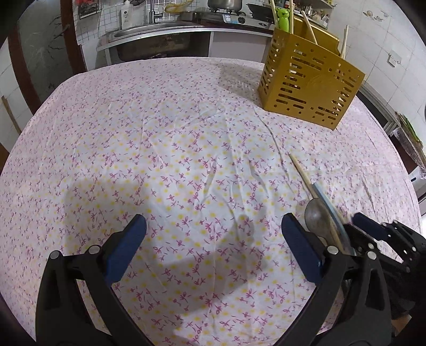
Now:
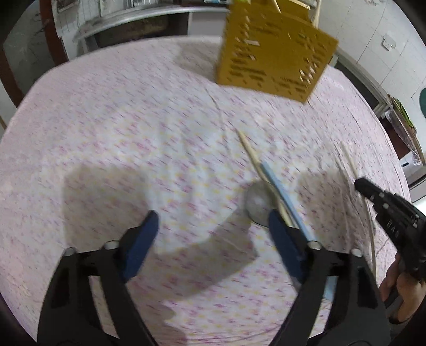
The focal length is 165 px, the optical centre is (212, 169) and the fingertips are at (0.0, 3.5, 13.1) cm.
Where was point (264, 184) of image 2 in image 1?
[316, 202]
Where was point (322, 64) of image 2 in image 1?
[351, 94]
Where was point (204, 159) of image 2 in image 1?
[268, 179]
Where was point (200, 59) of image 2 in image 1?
[240, 81]
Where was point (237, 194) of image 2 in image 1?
[297, 211]
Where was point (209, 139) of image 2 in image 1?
[270, 161]
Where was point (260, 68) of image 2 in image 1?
[302, 97]
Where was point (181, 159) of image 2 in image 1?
[249, 179]
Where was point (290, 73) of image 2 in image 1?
[325, 103]
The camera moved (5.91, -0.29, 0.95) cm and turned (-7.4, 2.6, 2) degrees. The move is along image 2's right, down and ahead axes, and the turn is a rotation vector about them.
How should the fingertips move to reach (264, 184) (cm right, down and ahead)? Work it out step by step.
Match in image 1: (316, 202)
Lens distortion: too large to triangulate
Depth ≈ 15.5 cm
Right of the camera = (x - centre x) · depth / focal length = (264 - 212) · 15.5 / 165 = 4.9 cm
Down from the camera = (y - centre y) · depth / focal length = (184 - 169) · 15.5 / 165 = 1.4 cm
From the fingertips = (right, down, depth) - fingertips = (4.9, 1.4, 15.5) - (0.0, 3.5, 13.1) = (4.9, -2.1, 2.4) cm
Between the fingers? no
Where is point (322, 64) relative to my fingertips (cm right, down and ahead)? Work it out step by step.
Match in image 1: (351, 94)
Lens distortion: too large to triangulate
Depth ≈ 16.0 cm
Right of the camera ≈ 15.9 cm
Down from the camera ≈ -15.2 cm
From the fingertips = (right, down, depth) - fingertips = (15.9, -15.2, 16.0) - (0.0, 3.5, 13.1) = (15.9, -18.7, 2.9) cm
Between the fingers? no
